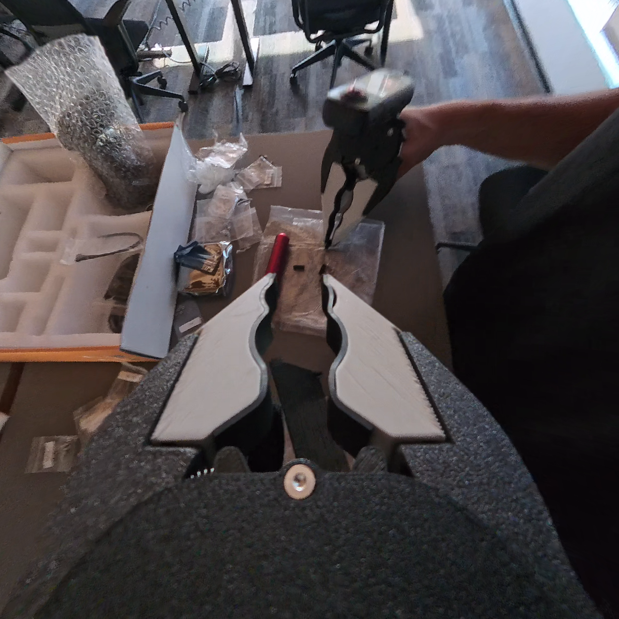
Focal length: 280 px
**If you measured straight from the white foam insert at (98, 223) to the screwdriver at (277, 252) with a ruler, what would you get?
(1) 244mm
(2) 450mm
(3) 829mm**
(1) 244mm

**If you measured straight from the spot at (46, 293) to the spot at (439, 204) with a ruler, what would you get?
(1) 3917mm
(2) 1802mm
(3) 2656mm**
(2) 1802mm

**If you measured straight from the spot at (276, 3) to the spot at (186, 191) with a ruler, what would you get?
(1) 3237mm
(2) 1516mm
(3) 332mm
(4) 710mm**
(1) 3237mm

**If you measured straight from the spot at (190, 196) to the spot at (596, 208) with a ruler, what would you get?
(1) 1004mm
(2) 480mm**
(2) 480mm

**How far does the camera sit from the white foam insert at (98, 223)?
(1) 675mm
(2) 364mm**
(2) 364mm

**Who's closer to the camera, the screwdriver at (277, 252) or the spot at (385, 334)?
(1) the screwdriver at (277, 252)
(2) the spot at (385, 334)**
(2) the spot at (385, 334)

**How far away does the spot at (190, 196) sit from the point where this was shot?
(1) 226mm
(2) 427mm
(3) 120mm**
(2) 427mm

